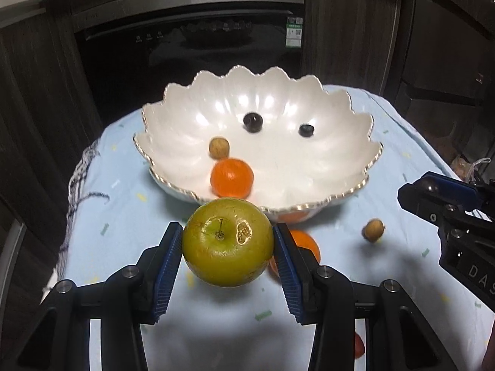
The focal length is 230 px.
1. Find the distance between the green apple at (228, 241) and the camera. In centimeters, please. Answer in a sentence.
Seen from the camera, the green apple at (228, 241) lies at a depth of 9.8 centimeters.
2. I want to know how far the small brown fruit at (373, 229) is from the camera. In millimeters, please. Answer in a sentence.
The small brown fruit at (373, 229) has a depth from the camera of 192 millimeters.
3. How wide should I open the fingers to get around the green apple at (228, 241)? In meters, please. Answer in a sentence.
Width-wise, the green apple at (228, 241) comes in at 0.042 meters.
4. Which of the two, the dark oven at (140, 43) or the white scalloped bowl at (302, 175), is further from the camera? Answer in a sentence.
Of the dark oven at (140, 43) and the white scalloped bowl at (302, 175), the one sitting further away is the dark oven.
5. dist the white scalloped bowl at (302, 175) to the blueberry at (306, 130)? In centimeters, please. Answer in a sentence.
The distance from the white scalloped bowl at (302, 175) to the blueberry at (306, 130) is 7.9 centimeters.
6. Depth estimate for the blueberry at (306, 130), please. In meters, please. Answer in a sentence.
The depth of the blueberry at (306, 130) is 0.309 meters.
